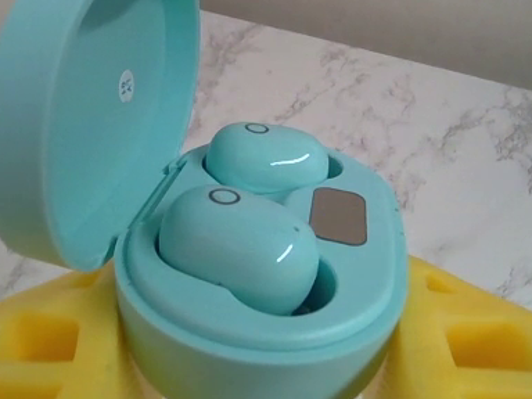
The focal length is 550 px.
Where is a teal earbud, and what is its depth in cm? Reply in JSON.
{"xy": [233, 238], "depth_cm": 6.4}
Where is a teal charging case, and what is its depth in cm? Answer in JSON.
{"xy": [85, 110], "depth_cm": 7.6}
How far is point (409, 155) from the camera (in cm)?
55.5
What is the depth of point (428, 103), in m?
0.625
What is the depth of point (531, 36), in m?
0.685
